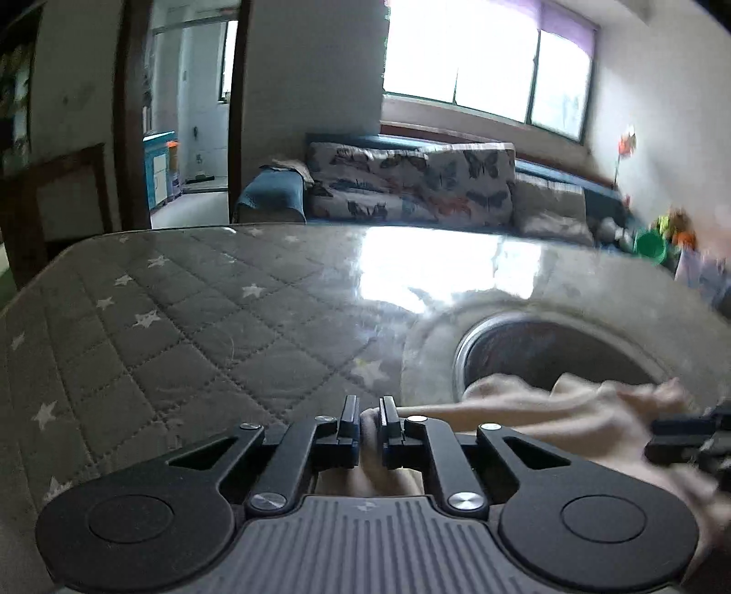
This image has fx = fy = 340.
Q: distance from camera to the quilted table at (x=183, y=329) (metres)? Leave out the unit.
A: 0.252
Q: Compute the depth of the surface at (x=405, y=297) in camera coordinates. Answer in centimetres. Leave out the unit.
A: 33.4
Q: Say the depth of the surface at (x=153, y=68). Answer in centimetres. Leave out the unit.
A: 224.0
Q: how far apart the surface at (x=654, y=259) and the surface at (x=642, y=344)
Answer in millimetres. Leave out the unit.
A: 1967
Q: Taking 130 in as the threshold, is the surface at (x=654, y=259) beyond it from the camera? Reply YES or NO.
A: NO
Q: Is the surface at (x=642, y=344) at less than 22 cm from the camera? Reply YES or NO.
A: NO
